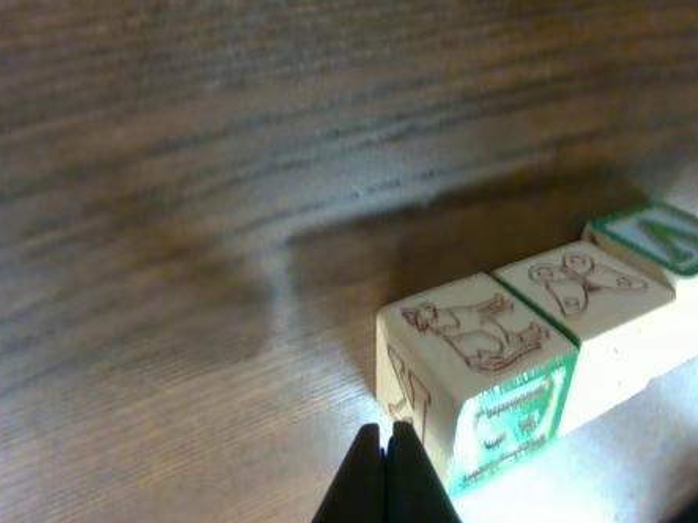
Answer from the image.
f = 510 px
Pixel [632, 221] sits 126 millimetres from the camera.
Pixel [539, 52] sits 96 millimetres from the camera.
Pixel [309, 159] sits 87 millimetres from the camera.
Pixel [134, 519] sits 108 millimetres from the camera.
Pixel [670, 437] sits 252 millimetres from the camera.
